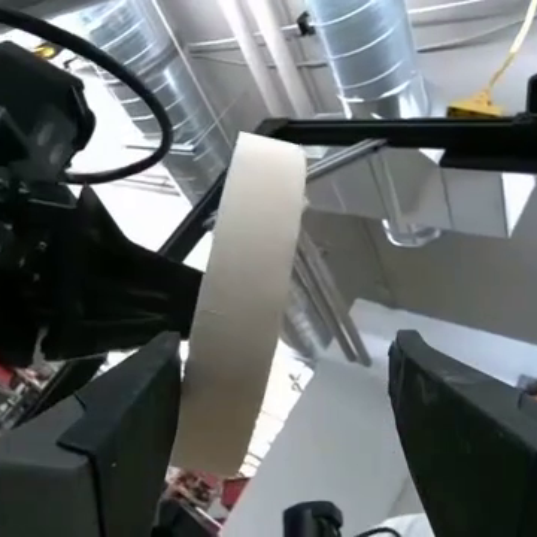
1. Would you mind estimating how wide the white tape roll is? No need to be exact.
Around 2 centimetres across.
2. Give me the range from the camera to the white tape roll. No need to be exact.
Looks like 11 centimetres.
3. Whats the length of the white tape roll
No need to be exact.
Probably 8 centimetres.
